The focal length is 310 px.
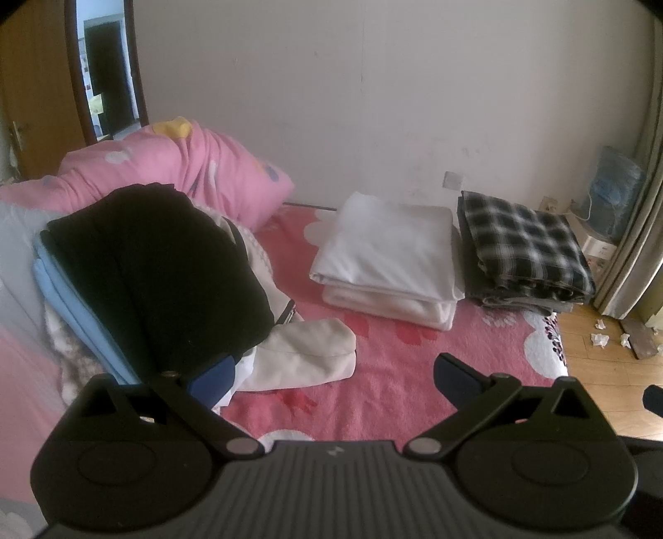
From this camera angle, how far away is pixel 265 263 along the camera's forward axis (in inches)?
19.07

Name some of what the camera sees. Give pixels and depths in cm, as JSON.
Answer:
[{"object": "pink quilt", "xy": [198, 165], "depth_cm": 49.9}]

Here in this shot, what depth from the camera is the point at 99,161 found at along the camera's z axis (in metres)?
0.339

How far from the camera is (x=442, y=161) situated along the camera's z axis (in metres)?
1.365

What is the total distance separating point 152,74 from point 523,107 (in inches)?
80.57

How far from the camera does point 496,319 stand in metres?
0.497

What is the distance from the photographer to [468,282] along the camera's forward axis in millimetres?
496

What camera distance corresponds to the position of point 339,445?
62mm

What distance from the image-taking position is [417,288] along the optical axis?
1.583 ft

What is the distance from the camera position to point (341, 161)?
1511 millimetres

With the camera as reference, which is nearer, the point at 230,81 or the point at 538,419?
the point at 538,419

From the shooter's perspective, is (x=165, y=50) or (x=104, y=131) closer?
(x=165, y=50)

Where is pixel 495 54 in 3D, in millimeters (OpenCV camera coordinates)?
(698, -1001, 905)

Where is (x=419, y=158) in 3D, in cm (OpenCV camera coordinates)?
(42.5, -63.0, 139.0)

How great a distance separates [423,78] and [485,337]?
119.8 cm

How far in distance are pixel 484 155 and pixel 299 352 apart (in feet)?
4.466

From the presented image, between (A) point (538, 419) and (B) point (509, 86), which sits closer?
(A) point (538, 419)

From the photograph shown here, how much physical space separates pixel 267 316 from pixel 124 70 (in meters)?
2.165
